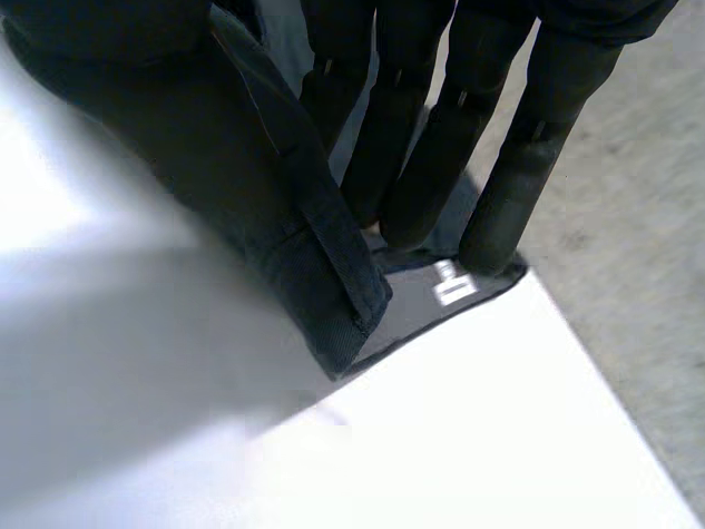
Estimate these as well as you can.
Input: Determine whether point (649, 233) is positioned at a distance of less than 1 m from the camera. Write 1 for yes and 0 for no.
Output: 1
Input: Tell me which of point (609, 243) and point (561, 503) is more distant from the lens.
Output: Comparing point (609, 243) with point (561, 503), the object at greater depth is point (609, 243).
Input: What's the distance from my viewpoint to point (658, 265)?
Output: Point (658, 265) is at a depth of 0.523 m.
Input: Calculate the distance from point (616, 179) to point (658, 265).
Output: The vector from point (616, 179) to point (658, 265) has a length of 0.114 m.
